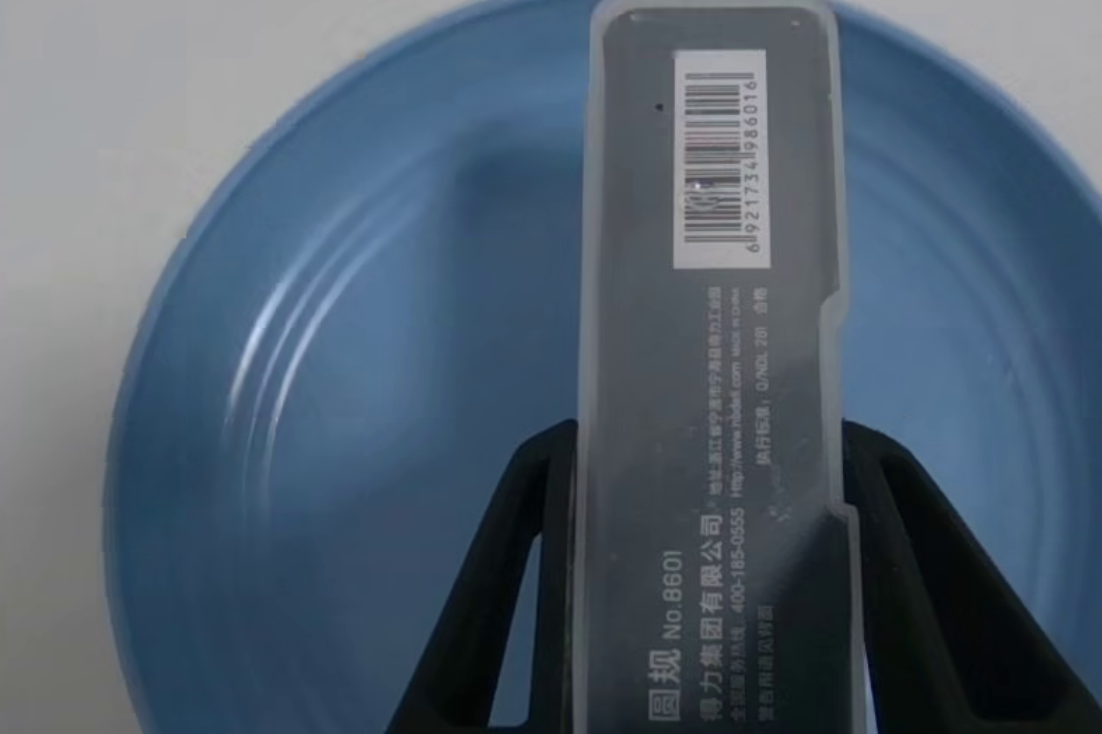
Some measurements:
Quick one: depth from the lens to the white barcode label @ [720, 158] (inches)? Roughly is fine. 5in
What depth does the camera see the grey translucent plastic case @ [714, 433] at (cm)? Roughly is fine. 11cm
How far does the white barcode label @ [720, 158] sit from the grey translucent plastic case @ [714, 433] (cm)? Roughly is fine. 4cm
